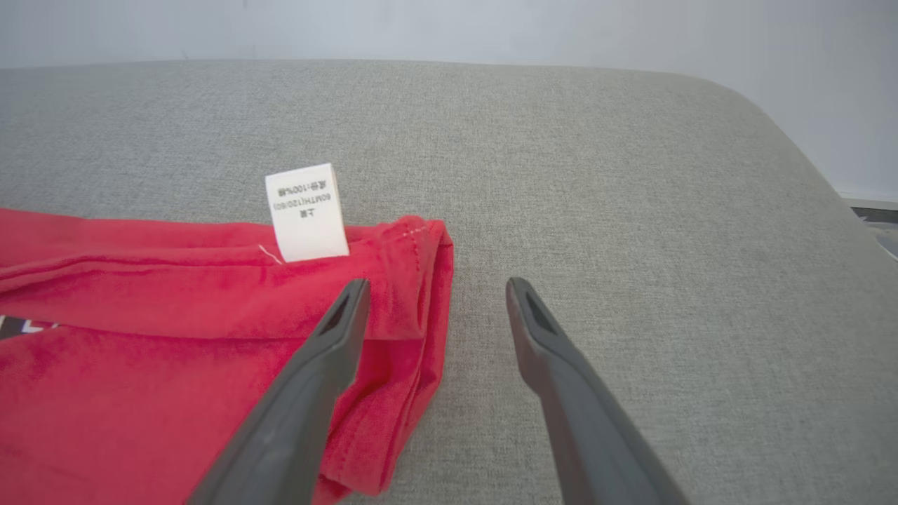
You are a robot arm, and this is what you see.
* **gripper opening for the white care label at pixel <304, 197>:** 1.0 in
